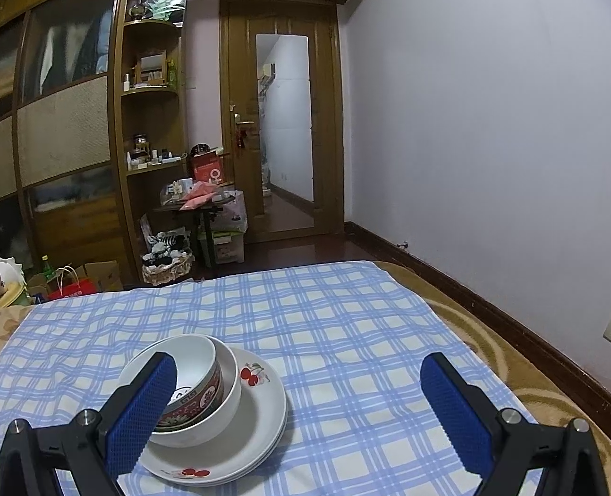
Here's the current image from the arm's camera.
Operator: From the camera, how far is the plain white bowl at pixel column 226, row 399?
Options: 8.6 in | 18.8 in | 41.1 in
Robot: 8.6 in
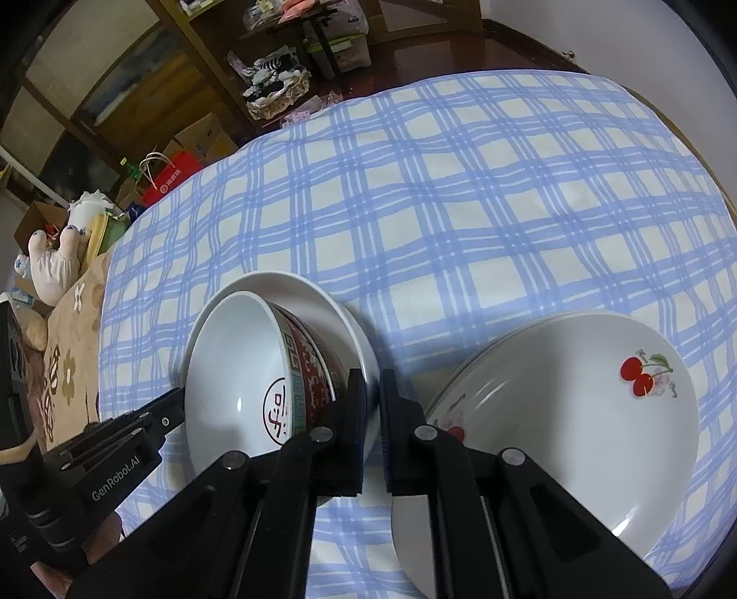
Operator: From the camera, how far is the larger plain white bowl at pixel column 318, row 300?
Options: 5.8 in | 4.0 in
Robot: 5.8 in
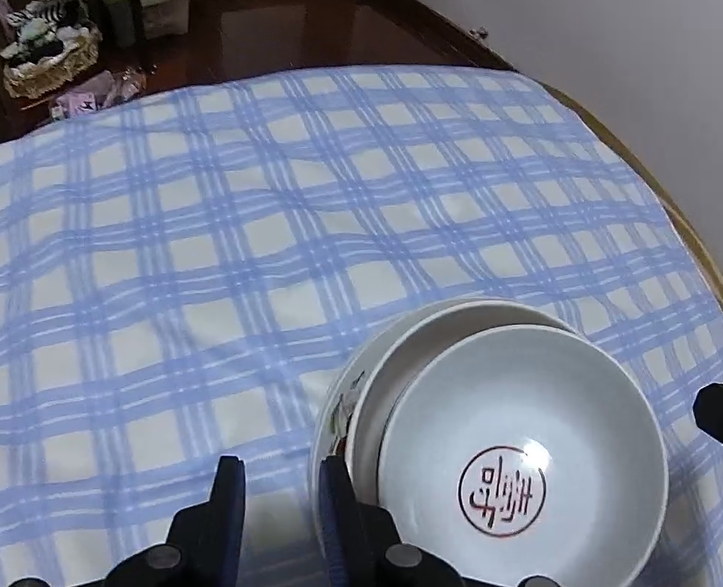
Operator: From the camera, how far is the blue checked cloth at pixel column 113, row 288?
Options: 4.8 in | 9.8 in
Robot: 9.8 in
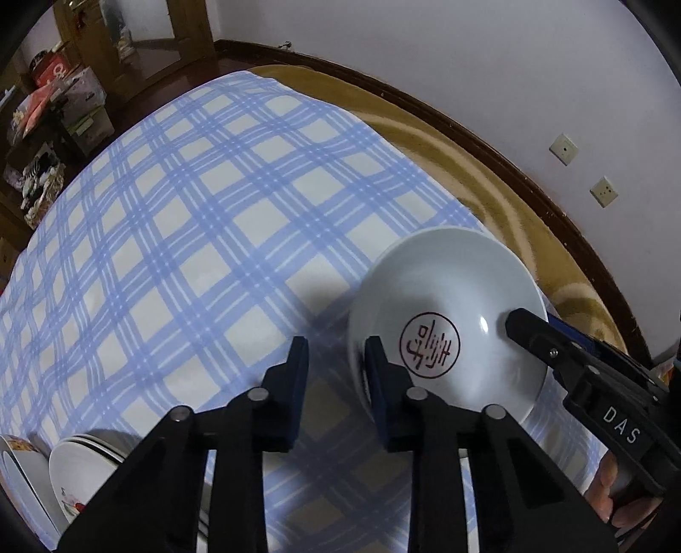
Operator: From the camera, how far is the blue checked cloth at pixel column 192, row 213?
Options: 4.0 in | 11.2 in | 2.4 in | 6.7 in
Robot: 6.7 in
